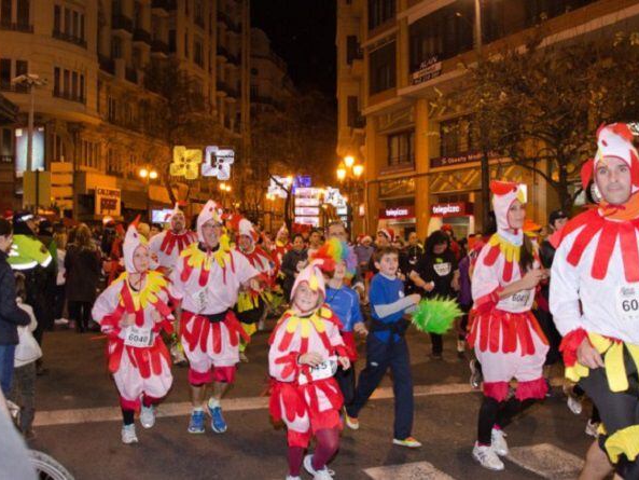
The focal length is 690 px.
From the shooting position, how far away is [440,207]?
30.4 m

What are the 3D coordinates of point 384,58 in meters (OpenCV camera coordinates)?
(3.31, -9.29, 35.74)

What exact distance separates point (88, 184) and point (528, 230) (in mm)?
36718

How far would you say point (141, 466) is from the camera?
222 inches

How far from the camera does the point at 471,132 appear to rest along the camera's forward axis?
15950mm

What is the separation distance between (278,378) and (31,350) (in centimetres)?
235

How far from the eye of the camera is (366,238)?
16.4 m

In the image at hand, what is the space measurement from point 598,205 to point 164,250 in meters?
7.84

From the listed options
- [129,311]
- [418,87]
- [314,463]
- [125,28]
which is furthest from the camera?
[125,28]

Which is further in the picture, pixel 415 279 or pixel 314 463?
pixel 415 279

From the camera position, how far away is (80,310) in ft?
43.3

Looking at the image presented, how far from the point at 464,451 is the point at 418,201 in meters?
27.3

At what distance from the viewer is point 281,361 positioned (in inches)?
204

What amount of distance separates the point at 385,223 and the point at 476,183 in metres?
4.47

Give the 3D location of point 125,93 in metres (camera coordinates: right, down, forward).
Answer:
(-12.83, -9.69, 45.59)

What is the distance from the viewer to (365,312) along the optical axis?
1594 cm

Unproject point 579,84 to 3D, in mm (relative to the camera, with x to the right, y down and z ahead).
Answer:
(5345, -3196, 14465)

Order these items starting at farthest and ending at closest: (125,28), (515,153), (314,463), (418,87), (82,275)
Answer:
(125,28) > (418,87) > (515,153) > (82,275) > (314,463)

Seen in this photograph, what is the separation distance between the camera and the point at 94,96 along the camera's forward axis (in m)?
39.4

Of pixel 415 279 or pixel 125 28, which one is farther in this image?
pixel 125 28

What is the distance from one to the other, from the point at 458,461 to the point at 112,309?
3.39m

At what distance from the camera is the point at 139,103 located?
46730 millimetres
